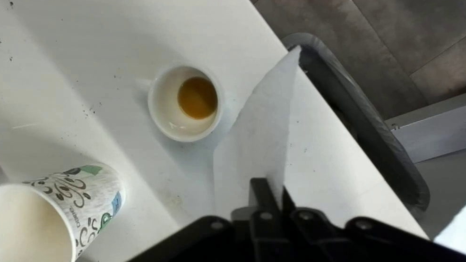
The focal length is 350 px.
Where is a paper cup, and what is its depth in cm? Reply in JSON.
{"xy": [45, 215], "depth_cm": 33.4}
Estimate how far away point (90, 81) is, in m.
0.338
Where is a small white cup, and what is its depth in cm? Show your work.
Location: (185, 129)
Endpoints: (185, 64), (185, 141)
Apparent span = 141 − 64 = 77 px
Real span ≈ 6.2 cm
Distance = focal length × real span ÷ apparent span = 350 × 6.2 ÷ 77 = 28.2 cm
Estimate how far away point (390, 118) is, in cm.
107.2
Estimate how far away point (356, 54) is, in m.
1.045
